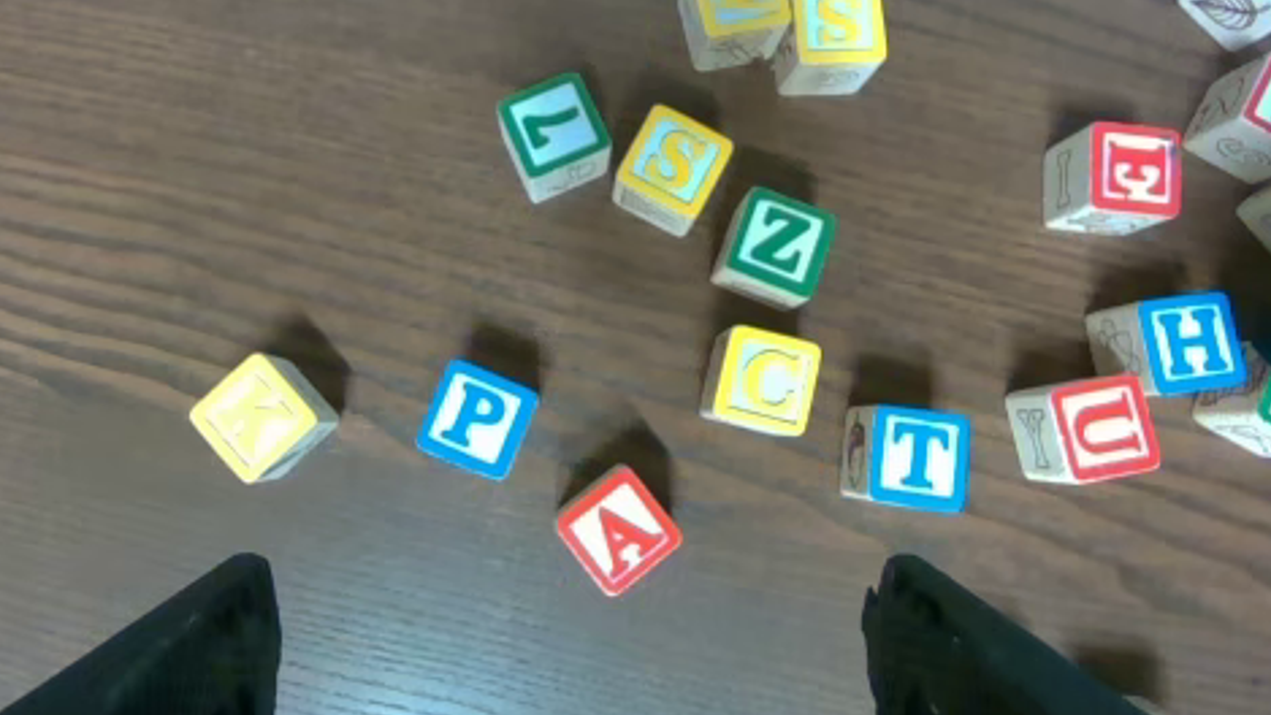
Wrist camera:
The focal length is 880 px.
Distance, the yellow cube located at (x=676, y=161) to the green cube located at (x=771, y=258)? Give it in centimeters.
Answer: 4.4 centimetres
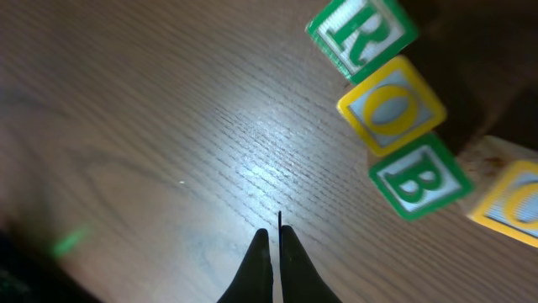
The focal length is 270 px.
Distance, the yellow cube located at (x=391, y=108) to the yellow block located at (x=499, y=209)? Give it in centimeters.
Answer: 5.7 centimetres
